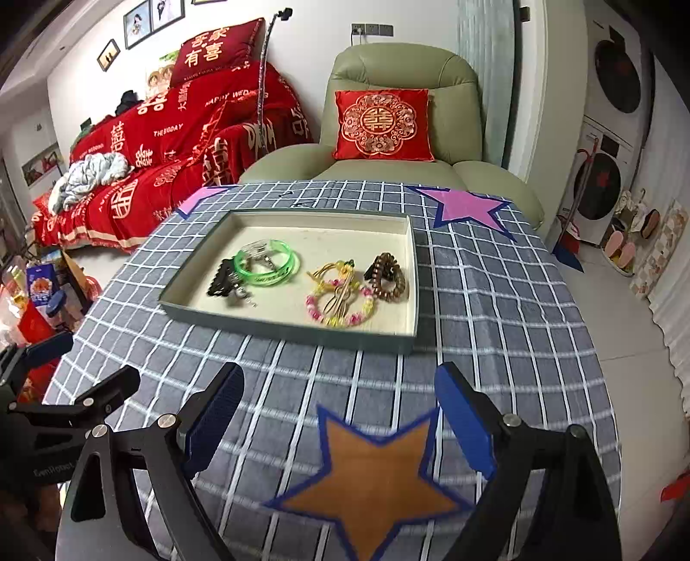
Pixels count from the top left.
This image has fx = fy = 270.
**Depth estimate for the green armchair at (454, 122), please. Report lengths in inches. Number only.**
36

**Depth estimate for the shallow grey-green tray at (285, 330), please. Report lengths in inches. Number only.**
10

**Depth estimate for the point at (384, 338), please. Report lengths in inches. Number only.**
9

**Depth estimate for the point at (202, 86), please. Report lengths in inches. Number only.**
45

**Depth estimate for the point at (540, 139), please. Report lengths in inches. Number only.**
29

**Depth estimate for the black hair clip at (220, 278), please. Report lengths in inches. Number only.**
12

